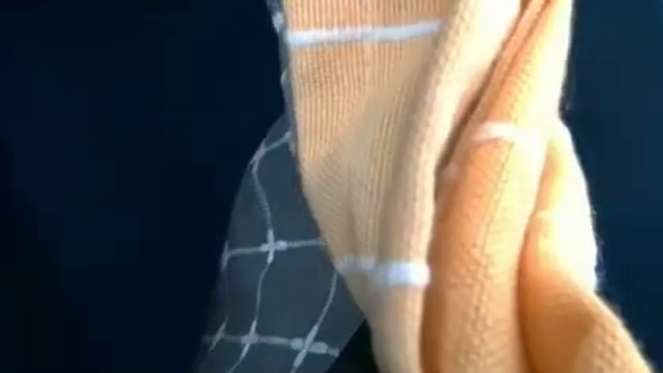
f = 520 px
Query: Determine whether the surface at column 541, row 45 or the surface at column 18, row 86 is closer to the camera.
Result: The surface at column 541, row 45.
Query: In this picture, how far from the camera is the surface at column 517, row 232? No need to be exact.
Result: About 7 centimetres.
Query: Give me the range from the camera to the surface at column 102, row 213. No need to be exact.
Result: About 31 centimetres.
Query: In this picture, how far from the camera is the surface at column 160, row 335? No need to be exact.
Result: About 31 centimetres.
Query: Which is the more faraway one, the surface at column 432, row 364 or the surface at column 354, row 75?
Result: The surface at column 354, row 75.
Query: Q: distance between the surface at column 517, row 232 and the surface at column 354, row 75? No need to be exact.
Result: About 4 centimetres.
Query: Please compute the straight-line distance between the surface at column 432, row 364 and the surface at column 541, row 45. No need to be exact.
Result: About 5 centimetres.
